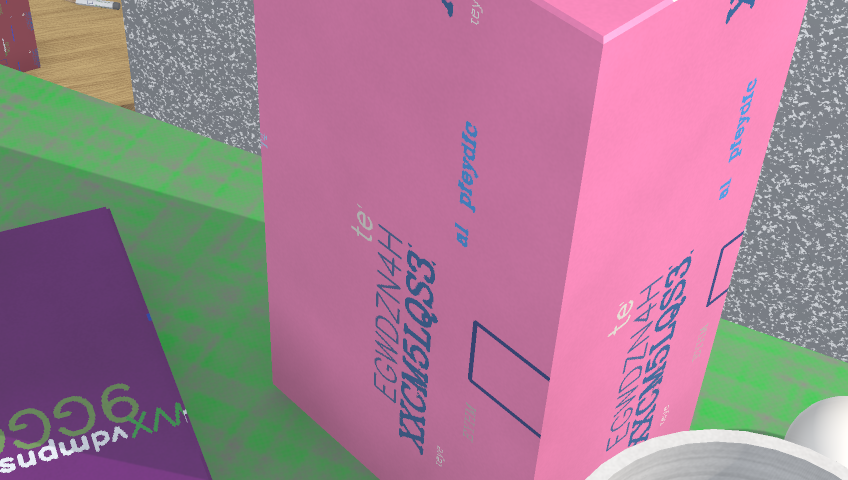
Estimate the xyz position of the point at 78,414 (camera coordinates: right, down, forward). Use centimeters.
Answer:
(-8.6, 4.3, 35.4)

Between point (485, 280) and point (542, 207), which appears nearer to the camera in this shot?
point (542, 207)

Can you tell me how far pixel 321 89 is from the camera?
0.989 ft

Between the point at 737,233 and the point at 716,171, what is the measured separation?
0.032 m

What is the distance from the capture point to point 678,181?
282mm

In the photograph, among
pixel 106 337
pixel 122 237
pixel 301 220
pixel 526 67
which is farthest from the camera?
pixel 122 237

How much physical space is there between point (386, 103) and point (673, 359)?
0.328 feet

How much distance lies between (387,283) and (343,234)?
16 mm

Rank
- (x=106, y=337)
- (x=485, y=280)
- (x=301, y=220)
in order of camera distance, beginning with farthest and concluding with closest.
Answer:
(x=106, y=337), (x=301, y=220), (x=485, y=280)

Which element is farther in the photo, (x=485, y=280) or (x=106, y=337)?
(x=106, y=337)

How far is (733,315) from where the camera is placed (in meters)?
0.576

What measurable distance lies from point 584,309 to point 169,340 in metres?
0.160

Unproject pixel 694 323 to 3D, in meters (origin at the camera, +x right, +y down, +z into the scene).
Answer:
(0.063, 0.019, 0.333)

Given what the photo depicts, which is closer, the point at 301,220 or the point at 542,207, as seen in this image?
the point at 542,207

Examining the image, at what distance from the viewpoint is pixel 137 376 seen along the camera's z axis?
0.364 meters

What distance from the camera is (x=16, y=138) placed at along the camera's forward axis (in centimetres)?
46.3

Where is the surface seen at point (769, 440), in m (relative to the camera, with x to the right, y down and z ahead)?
(0.066, 0.038, 0.272)

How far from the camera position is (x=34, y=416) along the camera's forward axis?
353 millimetres

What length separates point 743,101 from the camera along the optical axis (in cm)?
28.3

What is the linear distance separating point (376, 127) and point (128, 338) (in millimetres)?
116

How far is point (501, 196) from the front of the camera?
10.70 inches

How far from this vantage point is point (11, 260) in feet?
1.284
